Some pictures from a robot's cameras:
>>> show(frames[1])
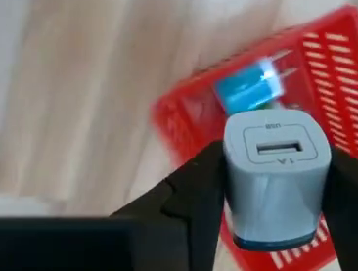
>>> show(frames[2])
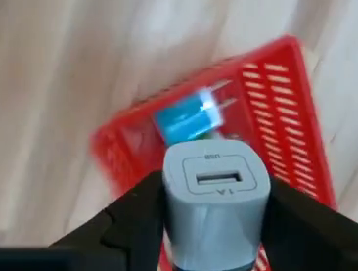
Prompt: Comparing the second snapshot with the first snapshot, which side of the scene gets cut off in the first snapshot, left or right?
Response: Right

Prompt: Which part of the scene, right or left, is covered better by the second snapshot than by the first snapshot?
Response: Right

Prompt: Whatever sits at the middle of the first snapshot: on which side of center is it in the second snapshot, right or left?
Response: Left

